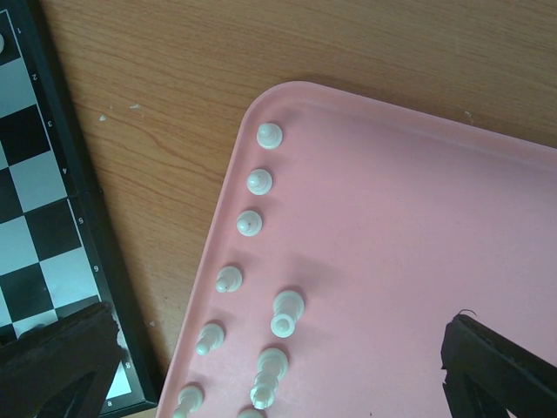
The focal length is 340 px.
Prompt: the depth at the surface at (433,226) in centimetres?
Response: The surface at (433,226) sits about 20.2 cm away.

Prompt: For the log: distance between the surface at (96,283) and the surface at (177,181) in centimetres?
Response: ~8.2 cm

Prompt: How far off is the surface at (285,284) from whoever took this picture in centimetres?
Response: Looks like 21.2 cm.

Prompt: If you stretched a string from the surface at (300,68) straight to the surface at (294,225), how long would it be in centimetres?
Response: Looks like 9.8 cm.

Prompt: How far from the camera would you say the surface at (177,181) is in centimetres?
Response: 22.2 cm.

